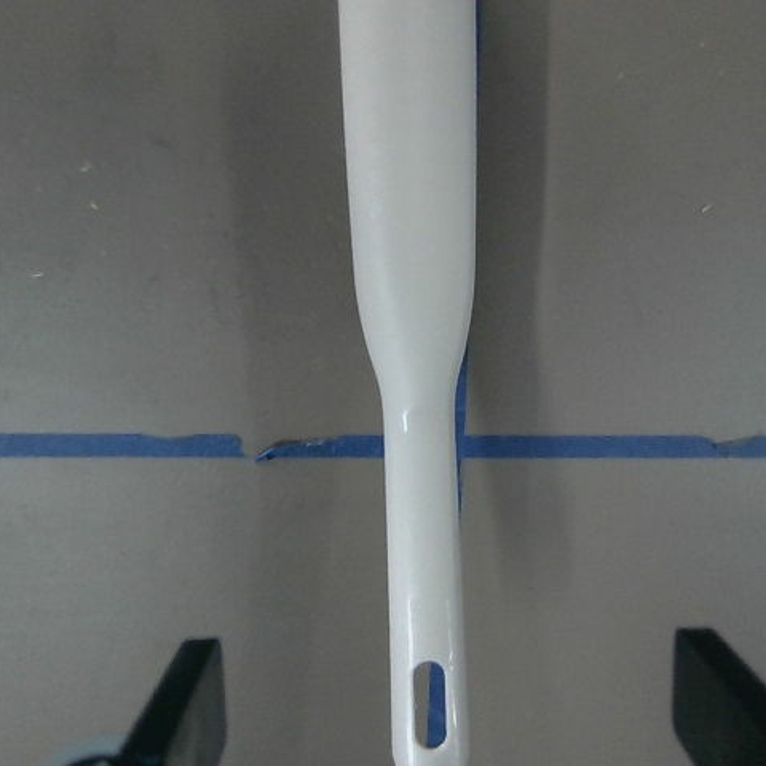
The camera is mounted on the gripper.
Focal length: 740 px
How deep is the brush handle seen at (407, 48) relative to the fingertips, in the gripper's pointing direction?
64mm
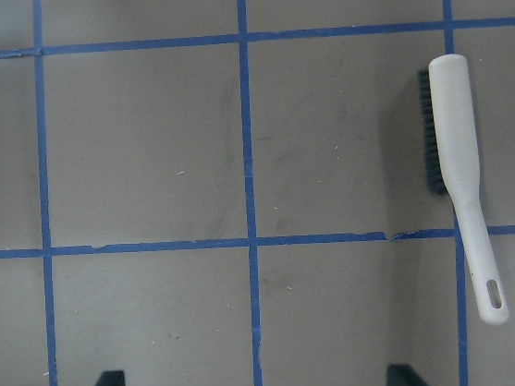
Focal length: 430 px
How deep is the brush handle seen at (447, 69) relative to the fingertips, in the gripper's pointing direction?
299mm
